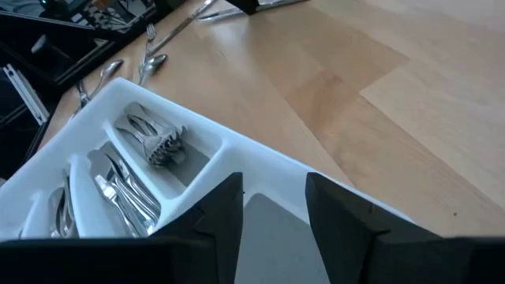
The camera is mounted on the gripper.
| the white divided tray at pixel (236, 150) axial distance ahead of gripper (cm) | 6.2 |
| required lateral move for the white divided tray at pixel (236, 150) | left |
